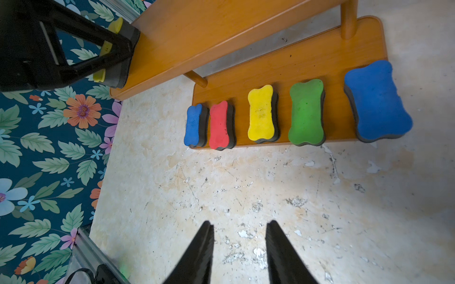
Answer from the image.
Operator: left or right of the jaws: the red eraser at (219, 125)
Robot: Left
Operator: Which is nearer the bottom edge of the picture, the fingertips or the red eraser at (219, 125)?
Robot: The fingertips
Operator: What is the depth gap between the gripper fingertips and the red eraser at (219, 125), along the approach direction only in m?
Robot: Approx. 0.165 m
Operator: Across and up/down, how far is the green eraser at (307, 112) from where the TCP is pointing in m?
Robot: Right: 0.080 m; up: 0.032 m
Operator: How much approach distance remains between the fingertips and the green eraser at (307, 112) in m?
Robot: Approx. 0.111 m
